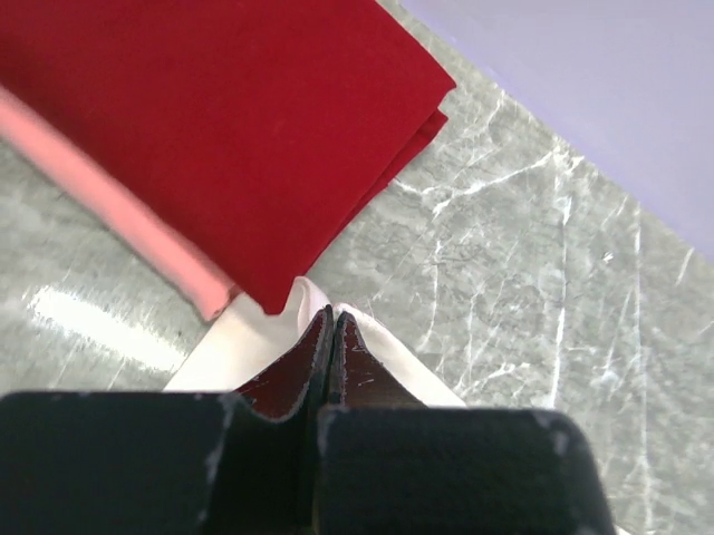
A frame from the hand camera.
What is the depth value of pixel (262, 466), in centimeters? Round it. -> 5
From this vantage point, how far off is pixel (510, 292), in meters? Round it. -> 0.34
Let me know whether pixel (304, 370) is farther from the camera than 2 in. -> Yep.
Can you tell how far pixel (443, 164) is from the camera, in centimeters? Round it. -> 35
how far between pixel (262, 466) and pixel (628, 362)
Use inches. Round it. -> 17
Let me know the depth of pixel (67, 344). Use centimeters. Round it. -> 21
